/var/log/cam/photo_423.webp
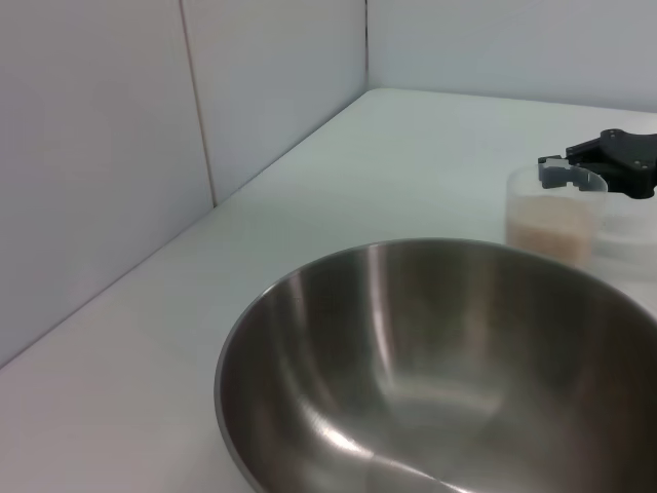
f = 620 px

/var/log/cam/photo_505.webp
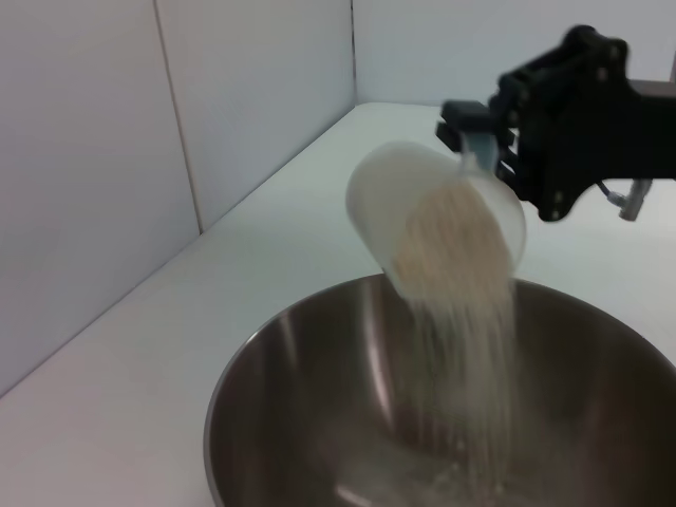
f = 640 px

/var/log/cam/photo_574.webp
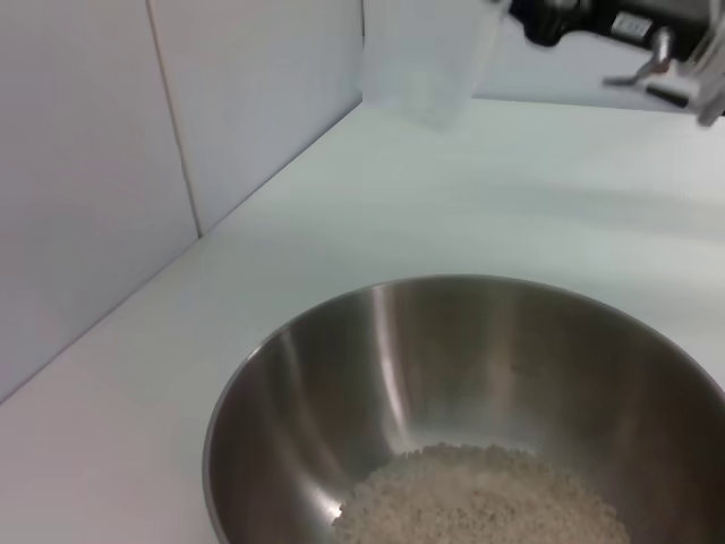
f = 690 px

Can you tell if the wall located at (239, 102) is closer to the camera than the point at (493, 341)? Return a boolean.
False
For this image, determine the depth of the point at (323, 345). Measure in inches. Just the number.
14.5
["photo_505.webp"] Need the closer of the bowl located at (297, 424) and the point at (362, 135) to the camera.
bowl located at (297, 424)
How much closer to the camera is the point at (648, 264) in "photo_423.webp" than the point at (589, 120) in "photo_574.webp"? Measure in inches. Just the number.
10.3
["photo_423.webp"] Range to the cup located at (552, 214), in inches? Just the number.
17.8
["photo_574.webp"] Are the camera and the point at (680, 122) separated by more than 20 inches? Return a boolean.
True
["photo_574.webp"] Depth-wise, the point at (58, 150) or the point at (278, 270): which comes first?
point at (58, 150)
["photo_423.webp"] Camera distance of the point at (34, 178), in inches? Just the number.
17.0
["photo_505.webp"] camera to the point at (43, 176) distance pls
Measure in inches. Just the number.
17.4
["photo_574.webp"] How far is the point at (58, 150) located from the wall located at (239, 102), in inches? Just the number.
8.3
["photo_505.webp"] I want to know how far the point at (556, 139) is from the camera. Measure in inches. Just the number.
12.3
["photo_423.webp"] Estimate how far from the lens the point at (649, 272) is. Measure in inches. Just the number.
19.3
